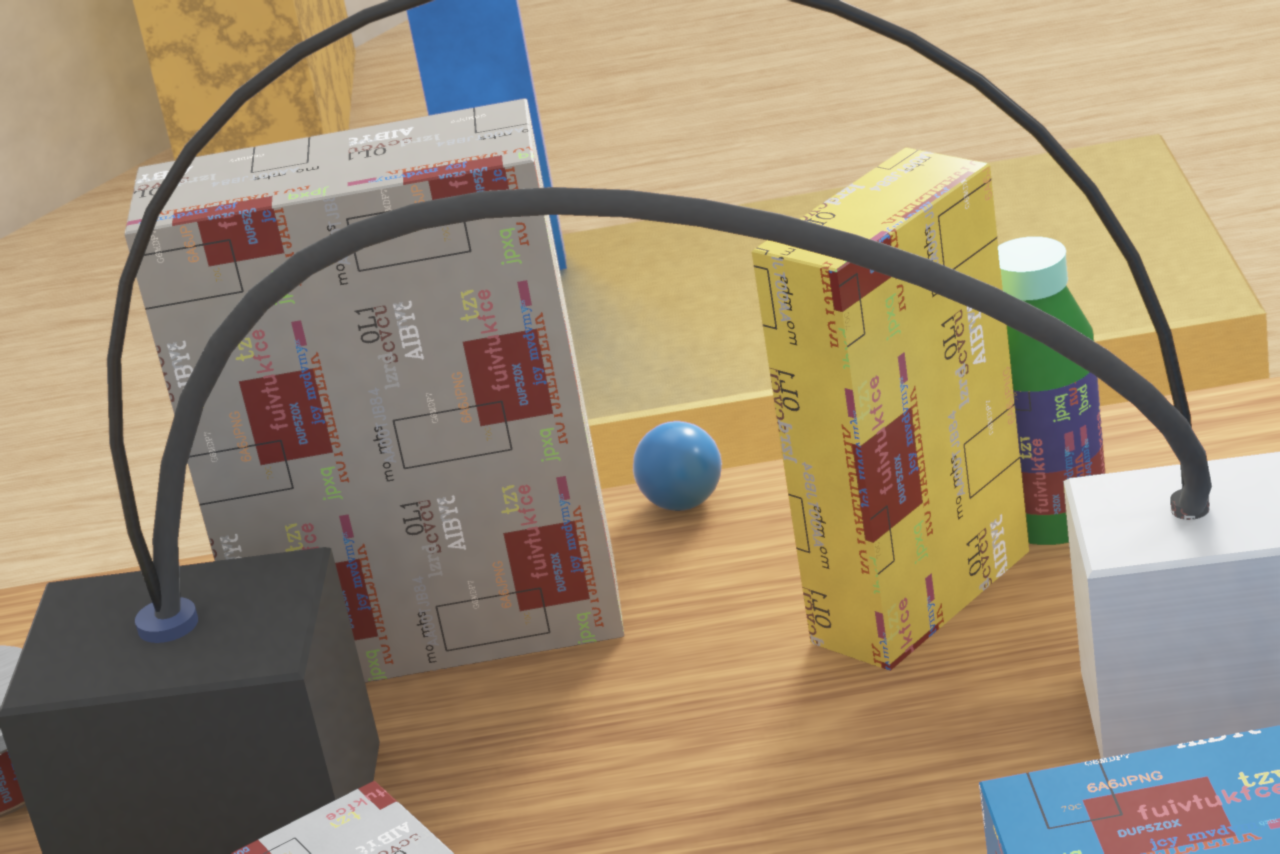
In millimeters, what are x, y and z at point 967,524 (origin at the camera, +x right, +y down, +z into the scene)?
(131, 39, 1083)

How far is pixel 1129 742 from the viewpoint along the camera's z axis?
38.42 inches

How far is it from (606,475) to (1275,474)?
56.34 inches

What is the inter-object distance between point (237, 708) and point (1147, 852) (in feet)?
1.089

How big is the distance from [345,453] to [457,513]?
52 millimetres

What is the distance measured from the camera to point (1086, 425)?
1104 millimetres

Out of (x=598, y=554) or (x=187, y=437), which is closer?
(x=187, y=437)

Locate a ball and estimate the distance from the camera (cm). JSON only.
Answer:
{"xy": [677, 466], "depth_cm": 117.2}

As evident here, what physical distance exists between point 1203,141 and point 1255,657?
2.450 metres

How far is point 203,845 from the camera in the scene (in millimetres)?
991

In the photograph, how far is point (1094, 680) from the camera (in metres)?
0.973

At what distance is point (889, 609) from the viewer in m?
1.054

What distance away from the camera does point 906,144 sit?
345.1 centimetres

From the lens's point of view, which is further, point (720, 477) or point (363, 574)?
point (720, 477)

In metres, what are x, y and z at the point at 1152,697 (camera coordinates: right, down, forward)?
(0.183, 0.097, 0.966)

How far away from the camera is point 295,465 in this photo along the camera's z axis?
1.064 m

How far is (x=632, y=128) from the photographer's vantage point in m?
3.635

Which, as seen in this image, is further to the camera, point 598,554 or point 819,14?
point 819,14
